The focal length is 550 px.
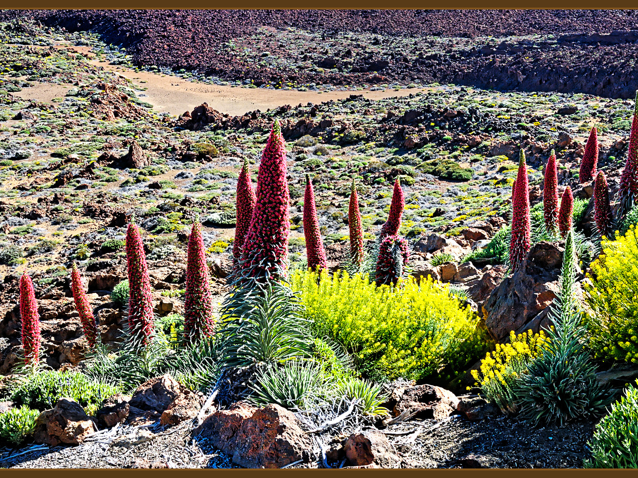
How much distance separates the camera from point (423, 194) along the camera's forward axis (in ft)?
98.6

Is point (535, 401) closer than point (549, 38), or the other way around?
point (535, 401)

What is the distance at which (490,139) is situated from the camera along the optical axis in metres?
38.5

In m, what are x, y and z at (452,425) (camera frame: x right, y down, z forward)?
(1.39, 1.94, 5.69)

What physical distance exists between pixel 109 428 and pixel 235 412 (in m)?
1.67

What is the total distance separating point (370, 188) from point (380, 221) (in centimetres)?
673

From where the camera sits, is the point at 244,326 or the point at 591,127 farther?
the point at 591,127

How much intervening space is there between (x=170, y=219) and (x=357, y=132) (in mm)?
22347

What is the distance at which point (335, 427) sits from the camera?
5.20m

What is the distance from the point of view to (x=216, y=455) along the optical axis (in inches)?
188

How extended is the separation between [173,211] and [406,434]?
23.3 metres

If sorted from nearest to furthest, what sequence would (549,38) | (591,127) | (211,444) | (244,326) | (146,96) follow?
(211,444)
(244,326)
(591,127)
(146,96)
(549,38)

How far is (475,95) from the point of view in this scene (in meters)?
57.5

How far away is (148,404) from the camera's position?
19.3 ft

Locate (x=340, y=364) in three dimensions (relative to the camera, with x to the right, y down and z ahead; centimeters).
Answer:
(27, 157, 688)

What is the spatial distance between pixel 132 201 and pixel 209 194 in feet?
13.1

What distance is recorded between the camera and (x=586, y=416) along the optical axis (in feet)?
17.2

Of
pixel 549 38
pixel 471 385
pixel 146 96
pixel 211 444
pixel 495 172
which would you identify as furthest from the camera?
pixel 549 38

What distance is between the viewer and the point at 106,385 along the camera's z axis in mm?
7244

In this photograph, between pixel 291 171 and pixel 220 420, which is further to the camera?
pixel 291 171

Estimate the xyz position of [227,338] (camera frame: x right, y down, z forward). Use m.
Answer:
(-1.10, 1.19, 6.61)

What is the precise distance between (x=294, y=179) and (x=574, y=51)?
47.9 metres

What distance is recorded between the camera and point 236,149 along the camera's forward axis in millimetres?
42093
